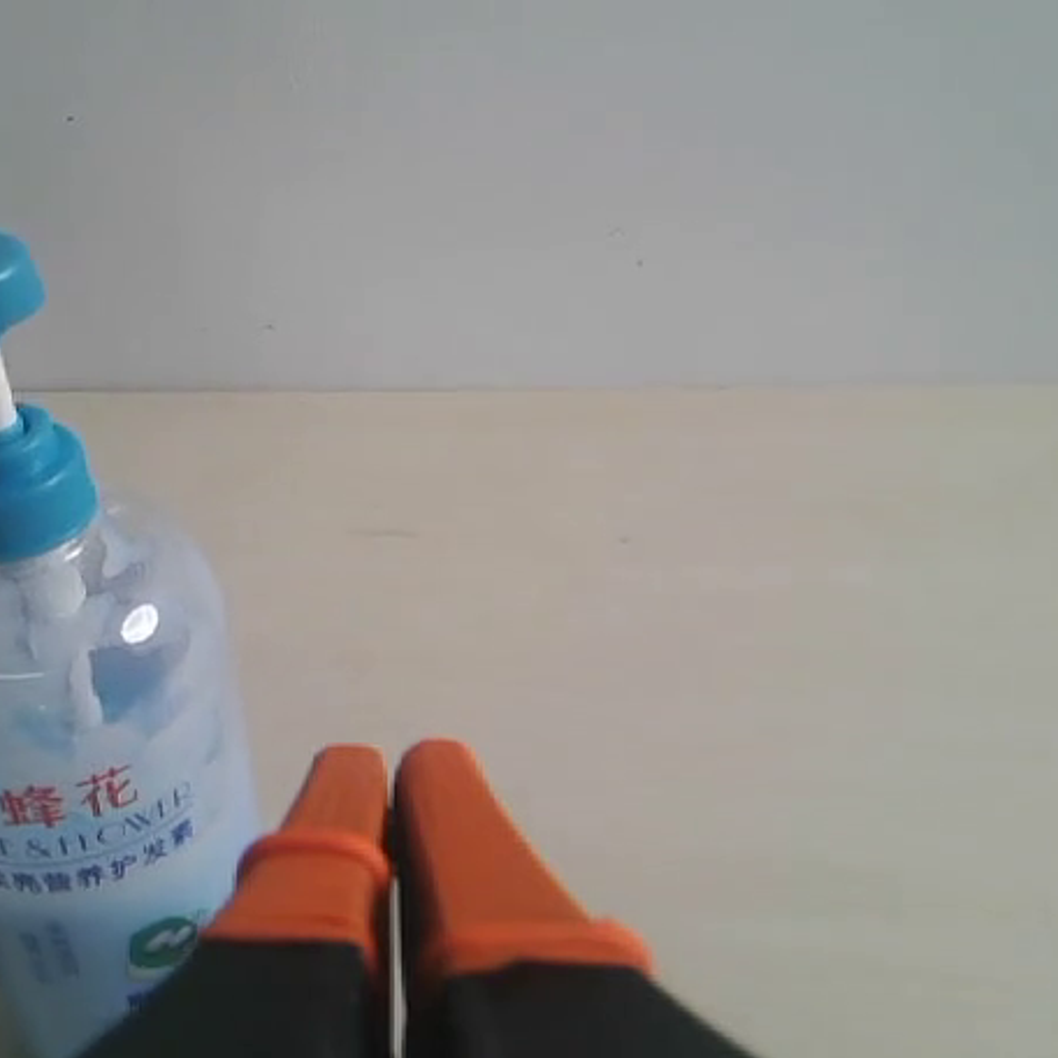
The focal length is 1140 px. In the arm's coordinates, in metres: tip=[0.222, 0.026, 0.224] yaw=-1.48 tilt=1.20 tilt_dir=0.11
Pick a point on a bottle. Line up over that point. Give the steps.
Bottle: at (70, 743)
Going straight down, the gripper lands: below the image
Gap right in the image ≈ -0.074 m
Gap up in the image ≈ 0.092 m
Image right, in the arm's axes = (cos(yaw), sin(yaw)) = (cos(-1.48), sin(-1.48)) = (0.091, -0.996)
Image up, in the arm's axes = (-sin(yaw), cos(yaw)) = (0.996, 0.091)
Move = gap right × image right + gap up × image up = -0.074 × (0.091, -0.996) + 0.092 × (0.996, 0.091) = (0.085, 0.082) m
New position = tip + move = (0.222, 0.026) + (0.085, 0.082) = (0.307, 0.108) m
Length of the move = √(0.085² + 0.082²) = 0.118 m
Lined up already (within 0.02 m)? 0.118 ≥ 0.02, so no
